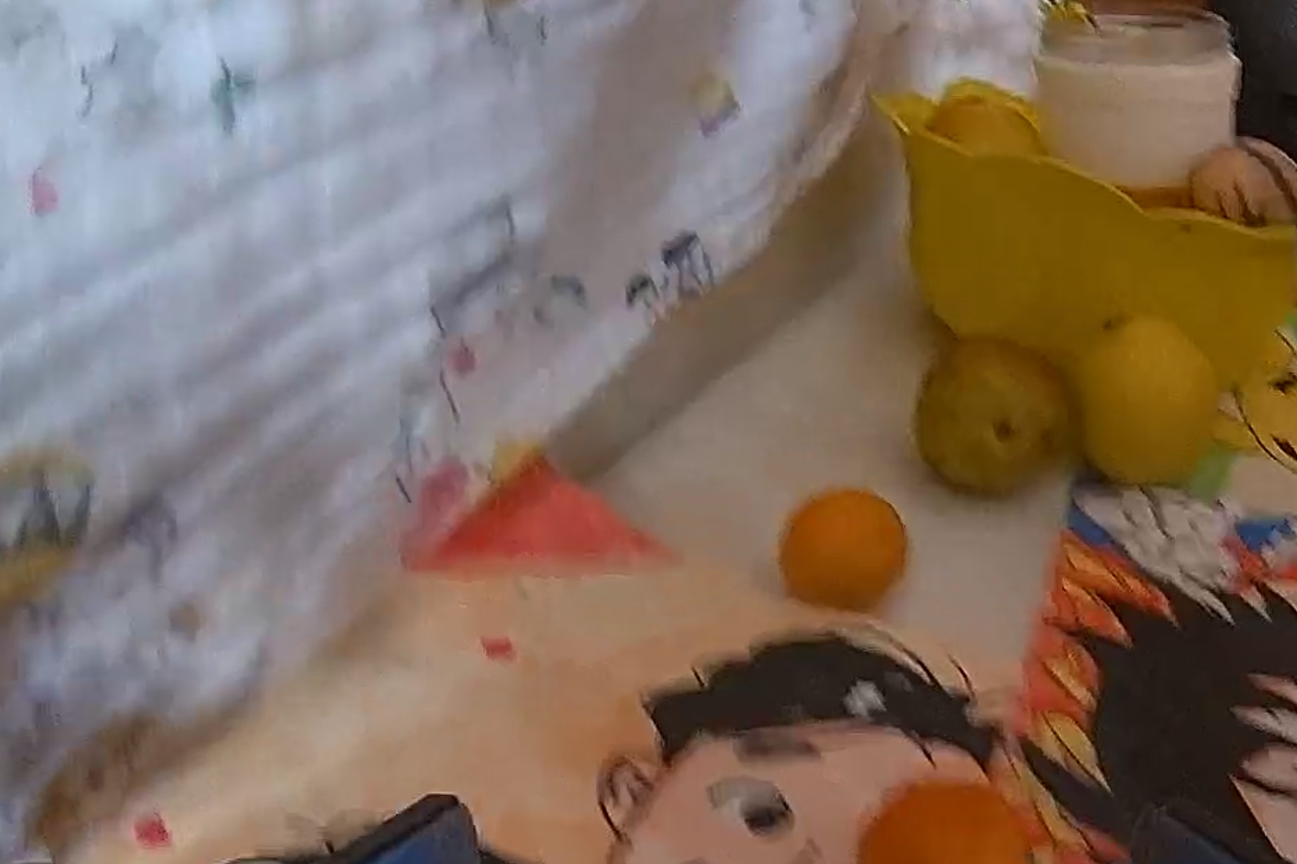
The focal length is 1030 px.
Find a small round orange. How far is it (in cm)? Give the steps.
Location: (846, 541)
Edges: (779, 550), (907, 550)
Apparent span = 907 - 779 = 128 px
Physical span: about 3.3 cm
Depth = focal length * physical span / apparent span = 1030 * 3.3 / 128 = 26.6 cm
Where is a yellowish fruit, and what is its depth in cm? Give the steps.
Location: (1146, 391)
Edges: (1137, 317), (1160, 482)
Apparent span = sqrt((1160 - 1137)^2 + (482 - 317)^2) = 167 px
Physical span: about 5.7 cm
Depth = focal length * physical span / apparent span = 1030 * 5.7 / 167 = 35.2 cm
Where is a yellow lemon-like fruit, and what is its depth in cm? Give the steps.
Location: (992, 422)
Edges: (914, 417), (1072, 417)
Apparent span = 1072 - 914 = 158 px
Physical span: about 5.0 cm
Depth = focal length * physical span / apparent span = 1030 * 5.0 / 158 = 32.6 cm
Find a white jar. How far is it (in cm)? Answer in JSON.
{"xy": [1139, 89], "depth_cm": 34.0}
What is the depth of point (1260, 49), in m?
0.637
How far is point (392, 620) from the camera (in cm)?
22.6
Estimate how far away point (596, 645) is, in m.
0.245
